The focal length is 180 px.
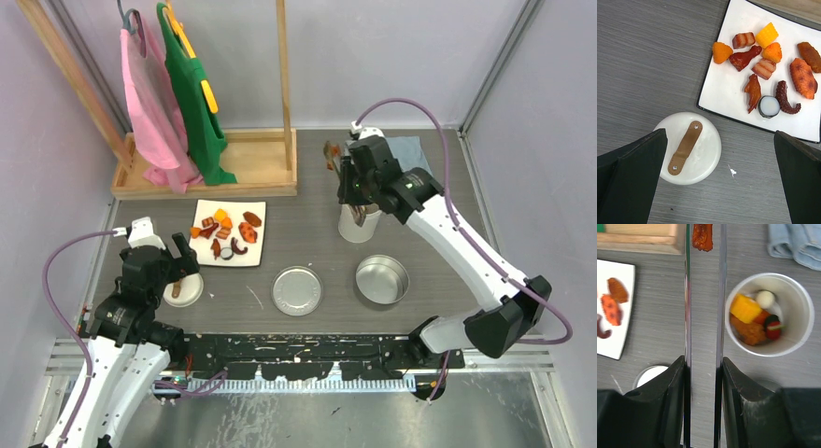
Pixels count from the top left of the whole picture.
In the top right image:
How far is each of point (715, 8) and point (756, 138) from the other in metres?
0.242

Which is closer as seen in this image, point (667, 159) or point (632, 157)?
point (632, 157)

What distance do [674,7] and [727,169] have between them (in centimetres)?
28.9

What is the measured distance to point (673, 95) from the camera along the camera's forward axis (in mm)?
299

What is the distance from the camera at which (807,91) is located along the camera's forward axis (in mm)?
299

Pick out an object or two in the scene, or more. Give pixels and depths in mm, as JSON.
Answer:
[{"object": "white square plate", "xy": [732, 93], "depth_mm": 295}, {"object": "brown handle", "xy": [688, 148], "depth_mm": 246}]

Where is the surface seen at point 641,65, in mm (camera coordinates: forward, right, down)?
(300, -107, -74)

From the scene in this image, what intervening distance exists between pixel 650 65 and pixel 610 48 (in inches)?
2.61

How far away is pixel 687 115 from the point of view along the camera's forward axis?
27.3cm

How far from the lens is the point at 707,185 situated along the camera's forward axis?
11.19 inches

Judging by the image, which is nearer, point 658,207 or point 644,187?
point 644,187

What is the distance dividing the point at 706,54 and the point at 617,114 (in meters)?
0.171

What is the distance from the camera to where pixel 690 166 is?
0.860 ft

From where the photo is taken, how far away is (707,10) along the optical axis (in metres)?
0.328

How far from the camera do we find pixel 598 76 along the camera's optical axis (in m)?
0.290

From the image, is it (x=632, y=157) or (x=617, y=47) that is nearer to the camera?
(x=632, y=157)

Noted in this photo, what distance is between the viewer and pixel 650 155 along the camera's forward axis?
118 mm

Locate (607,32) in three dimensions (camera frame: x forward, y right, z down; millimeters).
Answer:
(302, -162, -127)
